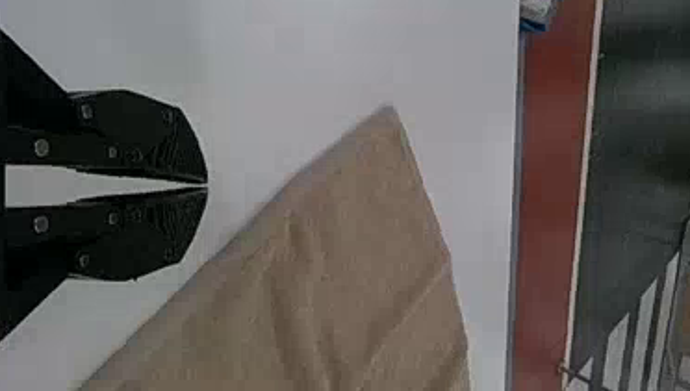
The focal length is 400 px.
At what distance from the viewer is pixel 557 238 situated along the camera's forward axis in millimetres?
2701

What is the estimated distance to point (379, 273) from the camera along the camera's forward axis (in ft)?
1.297

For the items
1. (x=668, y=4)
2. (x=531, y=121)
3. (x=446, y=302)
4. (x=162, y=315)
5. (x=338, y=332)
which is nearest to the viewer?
(x=162, y=315)

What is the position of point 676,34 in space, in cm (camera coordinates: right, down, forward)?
(297.5, -145.2, 356.4)

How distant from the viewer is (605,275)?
3.547 m

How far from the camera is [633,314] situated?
440.7 centimetres

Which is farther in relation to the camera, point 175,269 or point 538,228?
point 538,228

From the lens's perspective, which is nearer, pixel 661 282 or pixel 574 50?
pixel 574 50

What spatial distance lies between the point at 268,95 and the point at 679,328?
7.868 metres

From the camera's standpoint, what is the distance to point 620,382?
4546 millimetres

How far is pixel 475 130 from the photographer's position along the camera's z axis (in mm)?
470

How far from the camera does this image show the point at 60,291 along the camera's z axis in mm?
238

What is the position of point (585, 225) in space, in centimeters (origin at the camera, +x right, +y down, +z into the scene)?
(179.2, 22.1, 300.0)

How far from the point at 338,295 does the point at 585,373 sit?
4283mm

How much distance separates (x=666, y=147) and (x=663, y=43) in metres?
1.199

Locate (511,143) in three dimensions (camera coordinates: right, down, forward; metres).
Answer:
(0.215, -0.068, 0.519)

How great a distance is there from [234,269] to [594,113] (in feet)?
10.091

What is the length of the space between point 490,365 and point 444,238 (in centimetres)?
26.2

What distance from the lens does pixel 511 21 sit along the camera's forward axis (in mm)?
471

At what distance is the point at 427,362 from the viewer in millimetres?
470

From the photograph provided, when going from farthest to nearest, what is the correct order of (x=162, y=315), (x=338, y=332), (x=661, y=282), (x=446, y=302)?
(x=661, y=282) > (x=446, y=302) > (x=338, y=332) > (x=162, y=315)

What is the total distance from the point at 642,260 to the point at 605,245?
132.2 centimetres

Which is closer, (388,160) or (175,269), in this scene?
(175,269)
